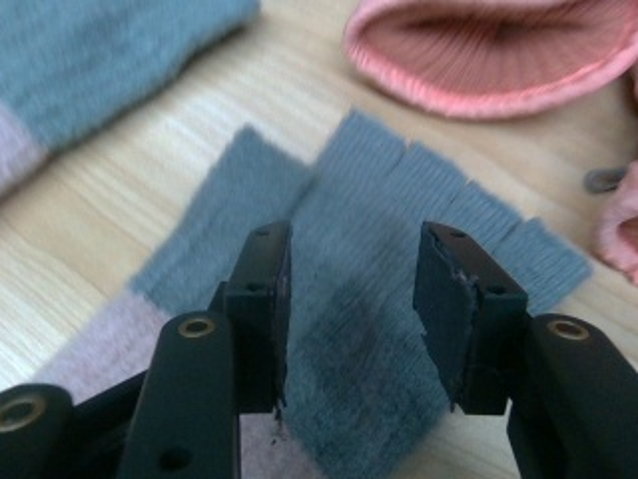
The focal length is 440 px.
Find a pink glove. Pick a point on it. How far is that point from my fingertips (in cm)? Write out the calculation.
Where the fingertips would meet: pixel (346, 264), depth ~ 11.2 cm
Pink glove: pixel (479, 58), depth ~ 15.4 cm
Forward = object depth - fingertip depth = 15.4 - 11.2 = 4.2 cm
Right of the fingertips ~ 5.1 cm
Down from the fingertips ~ -7.1 cm
Total distance = sqrt(forward**2 + right**2 + down**2) = sqrt(4.2**2 + 5.1**2 + (-7.1)**2) = 9.7 cm
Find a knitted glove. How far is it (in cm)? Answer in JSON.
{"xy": [18, 72], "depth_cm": 15.5}
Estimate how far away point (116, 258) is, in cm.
14.3
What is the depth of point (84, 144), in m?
0.161
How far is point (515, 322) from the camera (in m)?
0.070
